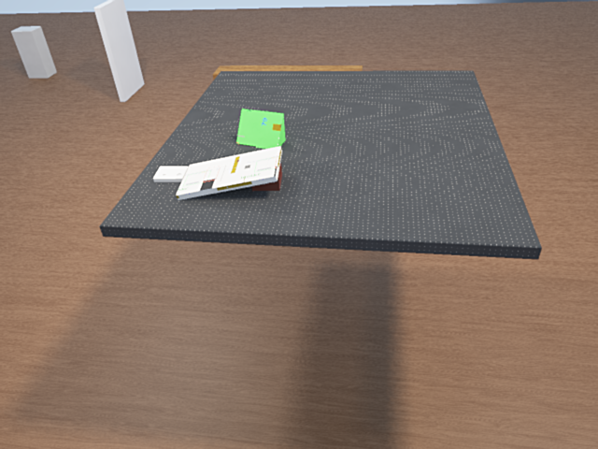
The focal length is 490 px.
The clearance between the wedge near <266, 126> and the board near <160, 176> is 15.3 cm.
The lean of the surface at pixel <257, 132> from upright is 35 degrees.
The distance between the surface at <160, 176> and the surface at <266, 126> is 28.5 cm.
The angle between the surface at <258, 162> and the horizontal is 11 degrees.
